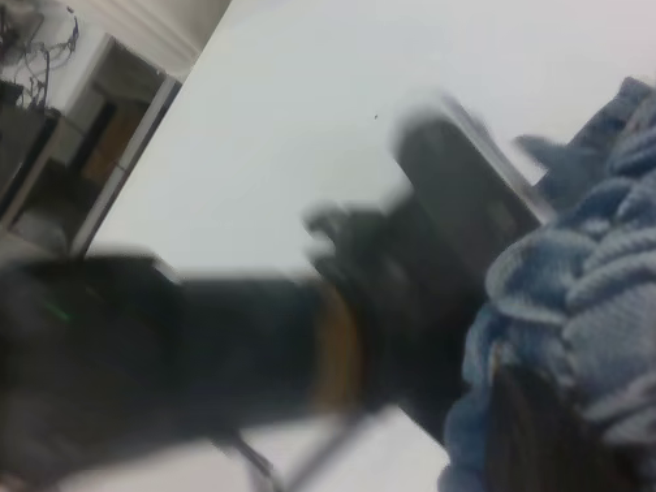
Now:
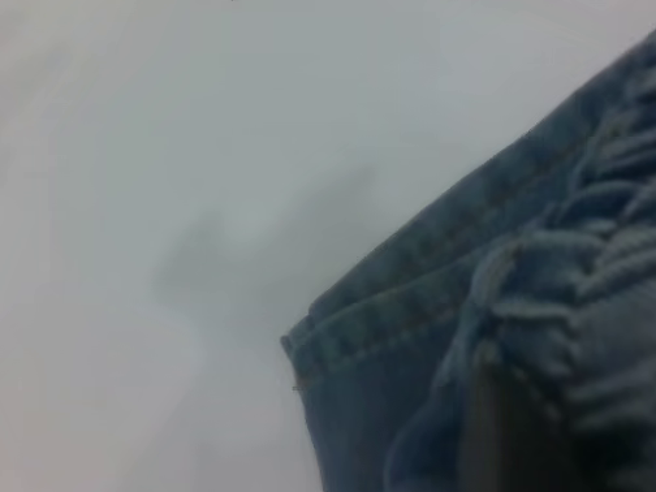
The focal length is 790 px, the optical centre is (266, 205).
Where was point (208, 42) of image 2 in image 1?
[369, 150]
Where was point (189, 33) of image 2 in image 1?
[357, 146]
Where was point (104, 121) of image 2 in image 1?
[313, 211]
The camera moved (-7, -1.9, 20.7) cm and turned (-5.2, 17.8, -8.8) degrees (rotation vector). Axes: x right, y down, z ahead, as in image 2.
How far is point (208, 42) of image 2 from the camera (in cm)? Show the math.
Same point in image 1: (369, 150)
Lens distortion: small
Corrected for the turn = (369, 150) rotated by (5.2, -17.8, 8.8) degrees = (135, 74)
Disparity in x = 135 − 208 = -73 px
Pixels from centre = 135 − 266 = -131 px
Depth = (focal length × move right − pixels from centre × move ahead) ÷ disparity = (790 × (-7) − (-131) × 20.7) ÷ (-73) = (-5530 − (-2711.7)) ÷ (-73) = -2818.3 ÷ (-73) = 38.6 cm
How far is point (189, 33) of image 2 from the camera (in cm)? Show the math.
Same point in image 1: (357, 146)
Lens distortion: small
Corrected for the turn = (357, 146) rotated by (5.2, -17.8, 8.8) degrees = (124, 68)
Disparity in x = 124 − 189 = -65 px
Pixels from centre = 124 − 266 = -142 px
Depth = (focal length × move right − pixels from centre × move ahead) ÷ disparity = (790 × (-7) − (-142) × 20.7) ÷ (-65) = (-5530 − (-2939.4)) ÷ (-65) = -2590.6 ÷ (-65) = 39.9 cm
